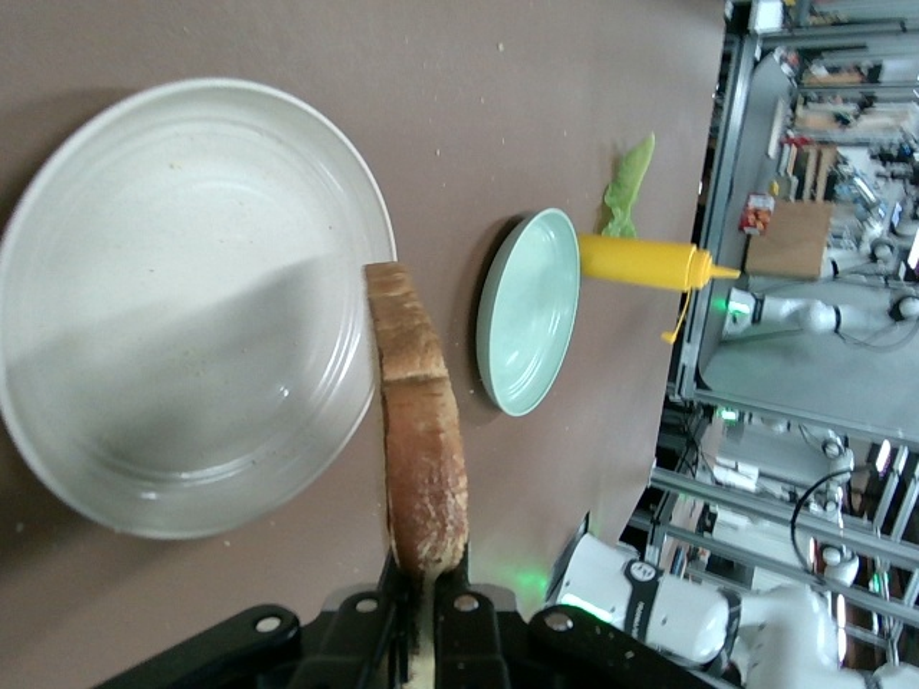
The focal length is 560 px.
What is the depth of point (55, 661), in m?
0.232
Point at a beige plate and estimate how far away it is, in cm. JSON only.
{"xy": [85, 474], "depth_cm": 21.1}
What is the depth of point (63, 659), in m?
0.235
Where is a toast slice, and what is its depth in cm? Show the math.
Pixel: (421, 439)
Opposite edges: (384, 422), (459, 415)
Size in the image = sqrt((459 - 384)^2 + (422 - 415)^2) = 75 px
Physical size ≈ 1.7 cm
Distance = focal length * physical size / size in the image = 560 * 1.7 / 75 = 12.7 cm
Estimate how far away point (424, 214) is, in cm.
39.5
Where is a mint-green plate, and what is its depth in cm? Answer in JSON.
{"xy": [526, 310], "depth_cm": 56.7}
